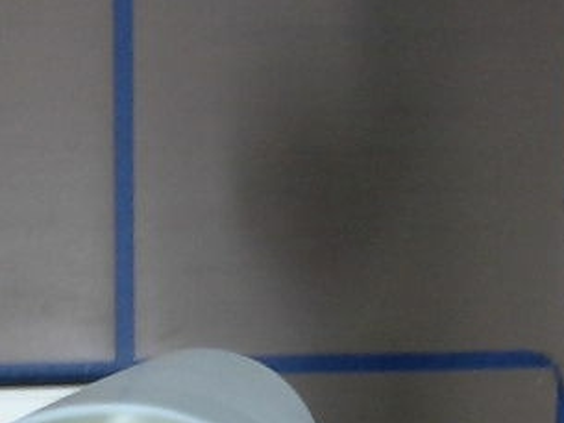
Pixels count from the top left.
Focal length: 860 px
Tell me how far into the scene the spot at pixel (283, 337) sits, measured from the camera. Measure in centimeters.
Somewhere near 48.2 centimetres.

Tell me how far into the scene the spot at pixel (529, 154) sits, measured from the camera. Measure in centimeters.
Somewhere near 50.4 centimetres.

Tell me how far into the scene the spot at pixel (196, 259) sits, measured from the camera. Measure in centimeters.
Somewhere near 47.6 centimetres.

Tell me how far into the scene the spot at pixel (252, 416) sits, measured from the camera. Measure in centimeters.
Somewhere near 16.5 centimetres.

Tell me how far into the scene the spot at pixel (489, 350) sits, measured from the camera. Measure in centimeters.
Somewhere near 49.8 centimetres.

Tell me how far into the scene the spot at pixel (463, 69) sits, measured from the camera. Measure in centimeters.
Somewhere near 49.7 centimetres.

